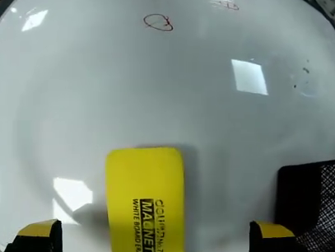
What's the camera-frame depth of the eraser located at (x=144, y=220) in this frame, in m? Close to 0.094 meters.
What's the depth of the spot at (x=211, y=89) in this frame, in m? Close to 0.154 meters.
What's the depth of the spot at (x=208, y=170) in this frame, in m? Close to 0.133 meters.
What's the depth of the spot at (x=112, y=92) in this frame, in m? Close to 0.146 meters.
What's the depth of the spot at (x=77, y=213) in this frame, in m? Close to 0.114 meters.
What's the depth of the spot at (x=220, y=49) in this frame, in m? Close to 0.170 meters.
